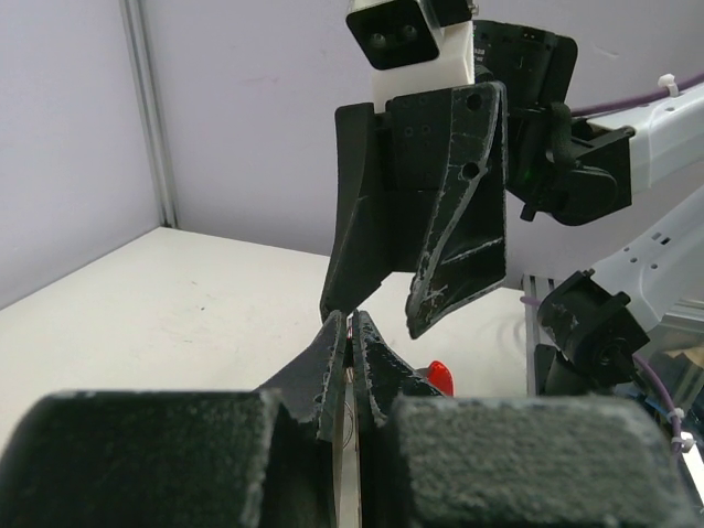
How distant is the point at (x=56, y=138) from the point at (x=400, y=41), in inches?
I get 26.0 in.
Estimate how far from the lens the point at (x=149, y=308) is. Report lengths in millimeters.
Somewhere near 614 mm.
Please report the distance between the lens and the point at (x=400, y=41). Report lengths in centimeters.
Approximately 22.3 cm.
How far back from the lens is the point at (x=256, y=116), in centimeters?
77.2 cm or so.
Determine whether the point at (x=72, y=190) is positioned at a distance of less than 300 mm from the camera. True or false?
False.
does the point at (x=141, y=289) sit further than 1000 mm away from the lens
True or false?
False.
